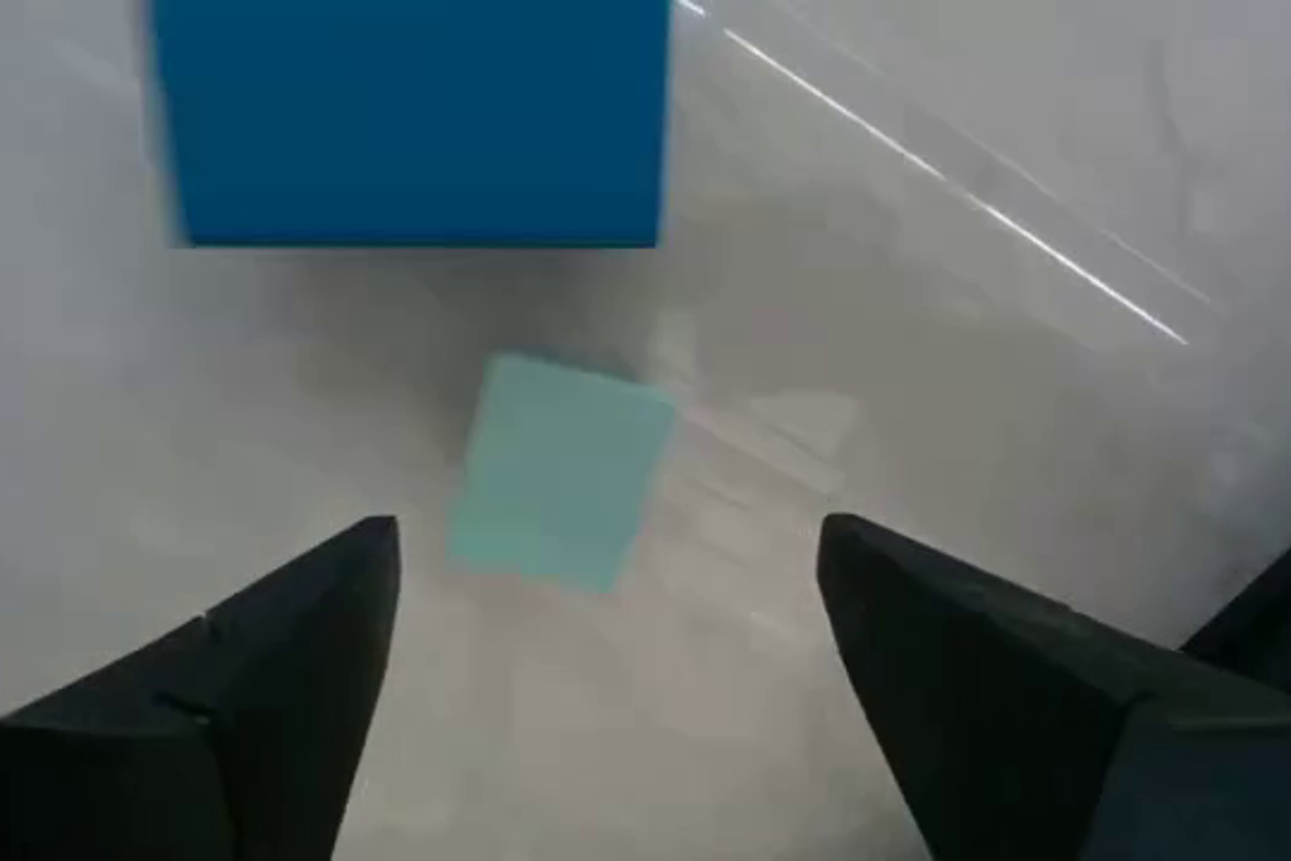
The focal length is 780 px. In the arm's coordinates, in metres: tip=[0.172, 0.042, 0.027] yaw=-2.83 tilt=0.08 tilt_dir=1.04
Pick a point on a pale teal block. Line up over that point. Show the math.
Pale teal block: pixel (560, 469)
Where the gripper would land: (624, 480)
Gap right in the picture: about -0.011 m
Gap up in the picture: about 0.001 m
Picture right, in the arm's axes = (cos(yaw), sin(yaw)) = (cos(-2.83), sin(-2.83)) = (-0.952, -0.307)
Picture up, in the arm's axes = (-sin(yaw), cos(yaw)) = (0.307, -0.952)
Move = gap right * picture right + gap up * picture up = -0.011 * (-0.952, -0.307) + 0.001 * (0.307, -0.952) = (0.011, 0.002) m
New position = tip + move = (0.172, 0.042) + (0.011, 0.002) = (0.183, 0.044) m
Length of the move = sqrt(0.011^2 + 0.002^2) = 0.011 m
Lined up before the move (within 0.02 m)? 0.011 < 0.02, so yes
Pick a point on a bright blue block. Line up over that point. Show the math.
Bright blue block: pixel (412, 120)
Where the gripper would land: (624, 480)
Gap right in the picture: about -0.029 m
Gap up in the picture: about 0.057 m
Picture right, in the arm's axes = (cos(yaw), sin(yaw)) = (cos(-2.83), sin(-2.83)) = (-0.952, -0.307)
Picture up, in the arm's axes = (-sin(yaw), cos(yaw)) = (0.307, -0.952)
Move = gap right * picture right + gap up * picture up = -0.029 * (-0.952, -0.307) + 0.057 * (0.307, -0.952) = (0.045, -0.045) m
New position = tip + move = (0.172, 0.042) + (0.045, -0.045) = (0.217, -0.003) m
Length of the move = sqrt(0.045^2 + (-0.045)^2) = 0.064 m
Lined up before the move (within 0.02 m)? 0.064 >= 0.02, so no
